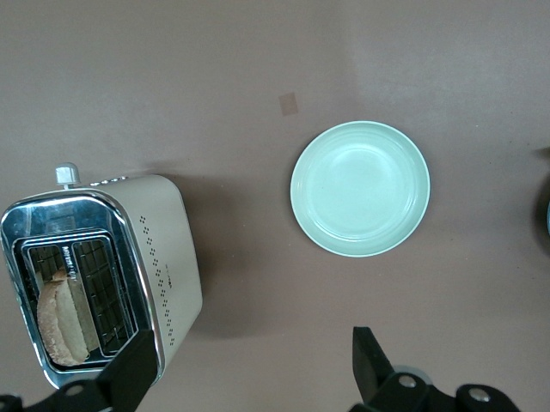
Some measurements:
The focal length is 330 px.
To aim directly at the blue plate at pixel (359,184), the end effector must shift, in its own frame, up.
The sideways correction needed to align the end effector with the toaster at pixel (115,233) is 16.0 cm left.
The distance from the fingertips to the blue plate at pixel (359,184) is 37.0 cm.
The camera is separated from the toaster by 34.8 cm.
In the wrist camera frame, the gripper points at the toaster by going up.
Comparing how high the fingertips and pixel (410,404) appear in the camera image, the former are higher.
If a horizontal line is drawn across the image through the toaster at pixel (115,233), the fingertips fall below it.
